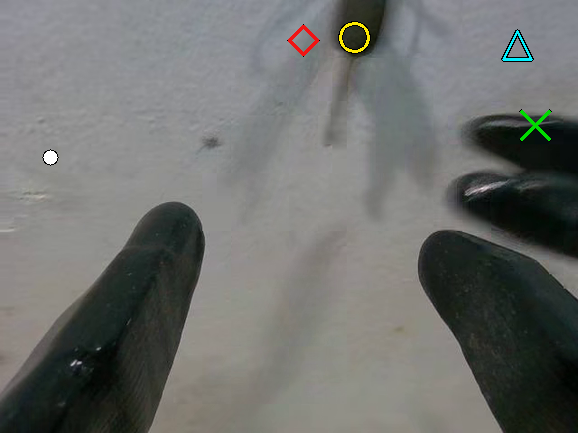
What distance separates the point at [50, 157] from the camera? 19.5 centimetres
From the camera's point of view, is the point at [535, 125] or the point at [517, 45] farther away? The point at [517, 45]
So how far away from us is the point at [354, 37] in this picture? 17.6 centimetres
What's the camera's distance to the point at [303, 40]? 17.5 centimetres
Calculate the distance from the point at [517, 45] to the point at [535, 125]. 6.0 centimetres
